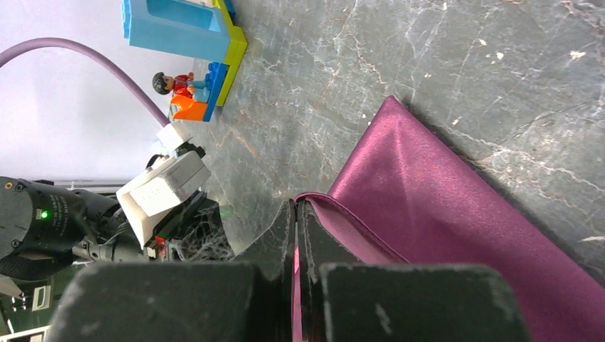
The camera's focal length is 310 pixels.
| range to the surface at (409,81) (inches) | 6.6 |
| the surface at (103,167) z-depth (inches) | 27.7 |
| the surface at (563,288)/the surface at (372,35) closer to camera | surface at (563,288) |
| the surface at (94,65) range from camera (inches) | 21.2 |
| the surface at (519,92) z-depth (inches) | 4.9 |
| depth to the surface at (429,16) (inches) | 6.3 |
